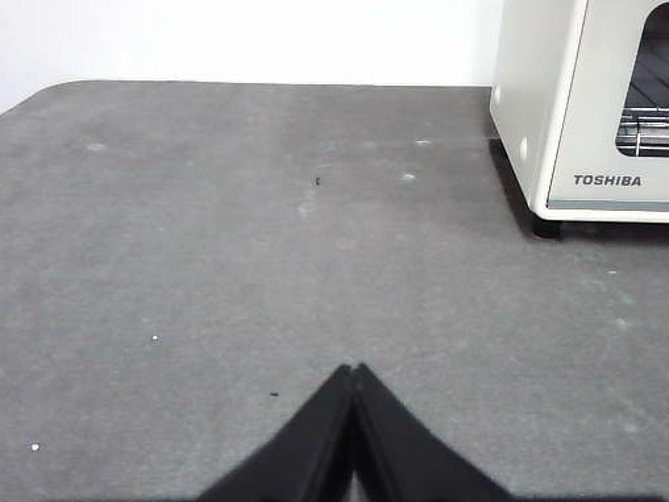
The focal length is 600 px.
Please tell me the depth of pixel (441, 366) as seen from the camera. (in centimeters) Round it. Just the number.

30

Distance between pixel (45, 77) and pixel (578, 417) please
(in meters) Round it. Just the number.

0.70

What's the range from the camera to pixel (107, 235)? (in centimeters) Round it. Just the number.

42

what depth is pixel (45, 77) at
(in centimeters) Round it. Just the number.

73

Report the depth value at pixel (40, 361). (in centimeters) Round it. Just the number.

31

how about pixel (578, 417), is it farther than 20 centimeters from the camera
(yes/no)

Yes.

